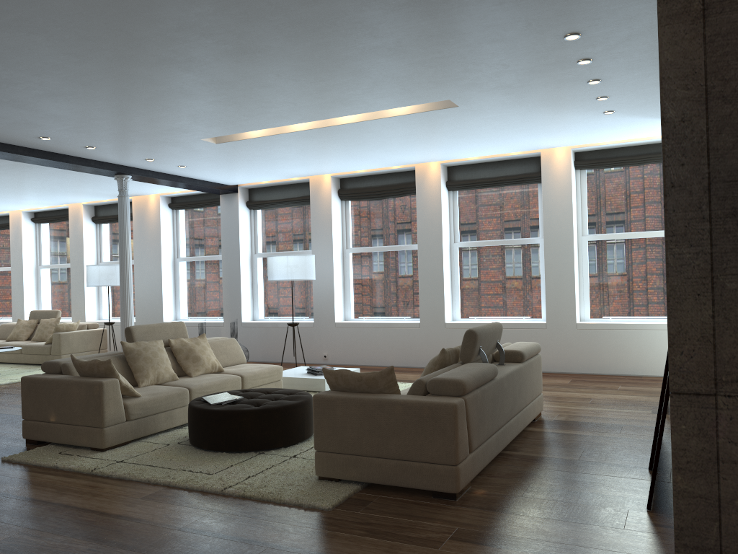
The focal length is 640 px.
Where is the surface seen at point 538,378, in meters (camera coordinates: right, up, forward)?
(1.57, -0.93, 5.90)

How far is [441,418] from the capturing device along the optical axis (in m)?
3.83

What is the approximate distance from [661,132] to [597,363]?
23.9 feet

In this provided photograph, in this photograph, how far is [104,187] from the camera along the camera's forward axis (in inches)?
419

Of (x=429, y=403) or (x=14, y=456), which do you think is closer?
(x=429, y=403)

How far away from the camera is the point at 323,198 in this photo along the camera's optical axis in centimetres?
1021

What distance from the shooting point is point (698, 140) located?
159 centimetres

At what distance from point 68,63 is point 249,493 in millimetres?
3356

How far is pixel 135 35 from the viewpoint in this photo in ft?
13.9

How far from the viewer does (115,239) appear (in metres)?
12.8

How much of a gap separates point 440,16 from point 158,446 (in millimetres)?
3914

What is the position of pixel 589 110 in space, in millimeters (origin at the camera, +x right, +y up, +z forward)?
(2263, 1702, 6547)

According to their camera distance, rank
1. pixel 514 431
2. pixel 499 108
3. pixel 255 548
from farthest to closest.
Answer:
pixel 499 108
pixel 514 431
pixel 255 548

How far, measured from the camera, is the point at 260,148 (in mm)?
7887

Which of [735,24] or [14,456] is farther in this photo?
[14,456]

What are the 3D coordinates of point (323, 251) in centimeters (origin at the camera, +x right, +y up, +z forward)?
(-72, 41, 1022)

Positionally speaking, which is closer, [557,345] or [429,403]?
[429,403]

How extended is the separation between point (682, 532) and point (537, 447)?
343 centimetres

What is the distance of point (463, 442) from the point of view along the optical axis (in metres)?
3.89

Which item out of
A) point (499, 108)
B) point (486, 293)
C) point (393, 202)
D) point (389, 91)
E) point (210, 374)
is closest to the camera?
point (389, 91)

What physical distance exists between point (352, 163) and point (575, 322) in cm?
377

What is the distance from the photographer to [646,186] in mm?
8459

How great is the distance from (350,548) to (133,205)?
10240mm
